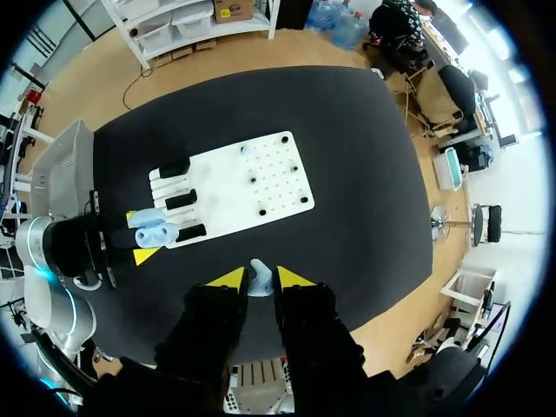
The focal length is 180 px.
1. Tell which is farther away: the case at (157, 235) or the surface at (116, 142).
the surface at (116, 142)
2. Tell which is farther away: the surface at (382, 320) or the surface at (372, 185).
the surface at (382, 320)
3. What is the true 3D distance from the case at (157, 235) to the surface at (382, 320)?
about 176.8cm
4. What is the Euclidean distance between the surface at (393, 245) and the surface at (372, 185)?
about 15.9cm
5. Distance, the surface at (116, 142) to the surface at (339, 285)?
about 60.5cm
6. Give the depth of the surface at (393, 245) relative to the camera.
about 36.2cm
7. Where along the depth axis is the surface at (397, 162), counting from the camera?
about 37.5cm
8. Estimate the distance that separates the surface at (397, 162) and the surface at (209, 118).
about 45.6cm
